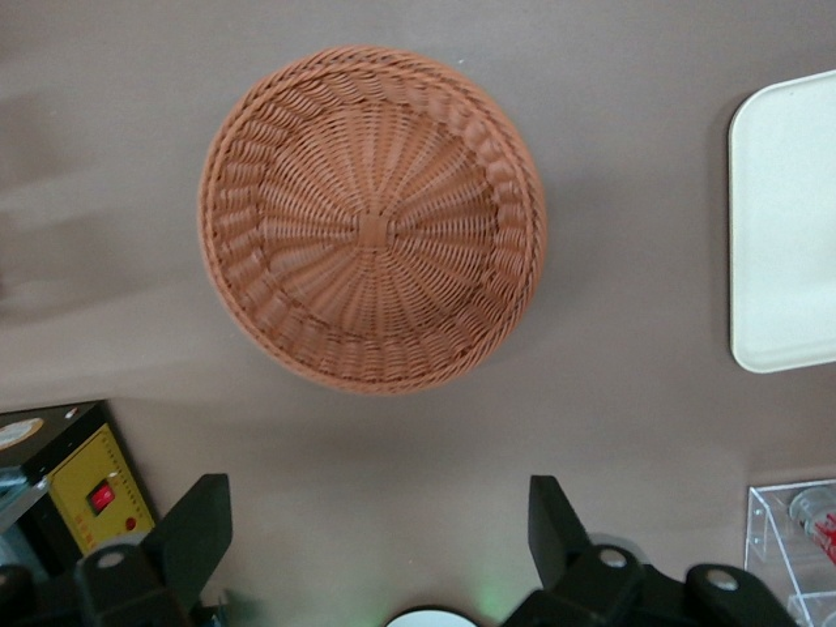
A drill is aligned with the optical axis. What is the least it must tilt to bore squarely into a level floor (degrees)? 22
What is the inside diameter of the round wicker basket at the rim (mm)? 273
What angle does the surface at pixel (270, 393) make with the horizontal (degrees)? 0
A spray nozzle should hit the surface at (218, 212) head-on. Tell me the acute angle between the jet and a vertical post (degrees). 56
